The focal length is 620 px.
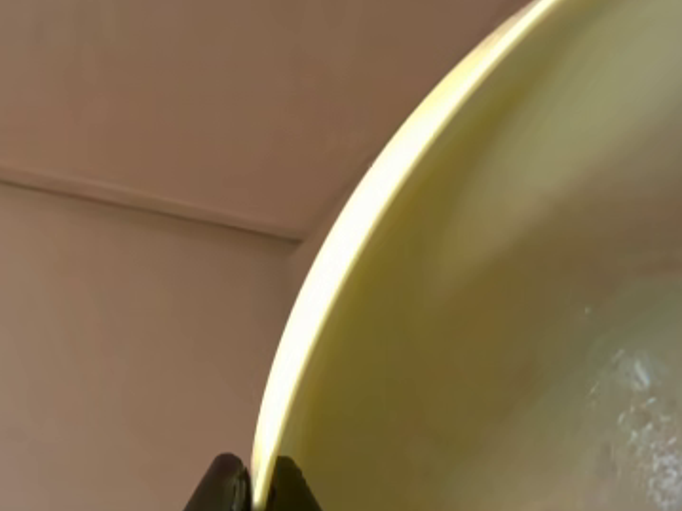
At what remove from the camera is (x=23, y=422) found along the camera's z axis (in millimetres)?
668

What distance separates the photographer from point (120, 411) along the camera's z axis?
72.8 cm

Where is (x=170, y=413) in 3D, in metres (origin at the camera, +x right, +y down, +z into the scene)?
(-0.218, 0.201, 0.759)

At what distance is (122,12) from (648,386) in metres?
0.56

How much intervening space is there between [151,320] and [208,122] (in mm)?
281

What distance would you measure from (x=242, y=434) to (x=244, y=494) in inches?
29.55

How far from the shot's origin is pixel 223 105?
675 mm

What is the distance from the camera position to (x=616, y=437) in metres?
0.13

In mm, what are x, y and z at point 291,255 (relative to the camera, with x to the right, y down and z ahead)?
(-78, 0, 948)

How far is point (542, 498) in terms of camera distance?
0.422ft

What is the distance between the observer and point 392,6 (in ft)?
1.89

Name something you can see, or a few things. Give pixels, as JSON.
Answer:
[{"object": "plate", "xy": [595, 304]}]

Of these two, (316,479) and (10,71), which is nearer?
(316,479)

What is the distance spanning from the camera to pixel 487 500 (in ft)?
0.40

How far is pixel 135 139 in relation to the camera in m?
0.71

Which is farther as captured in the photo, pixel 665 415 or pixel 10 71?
pixel 10 71

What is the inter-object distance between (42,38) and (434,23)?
1.236ft

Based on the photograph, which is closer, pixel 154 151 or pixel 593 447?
pixel 593 447
